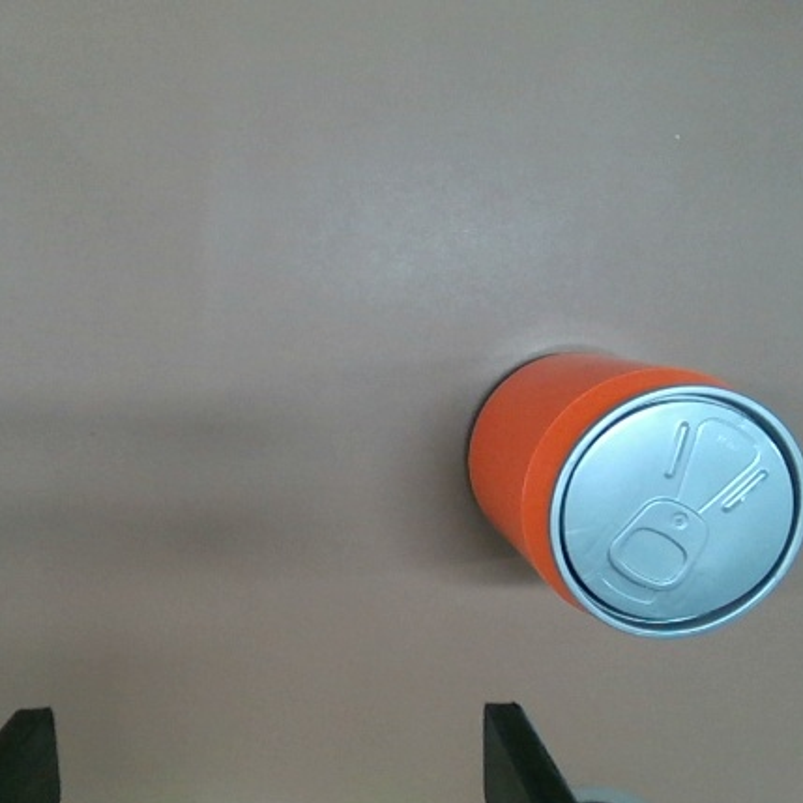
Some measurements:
[request] Would the gripper have to move left or right to meet the grey pull-tab lid seen at (682, 491)?
[reply] right
[request] depth from camera for the grey pull-tab lid seen at (682, 491)
[reply] approx. 45 cm
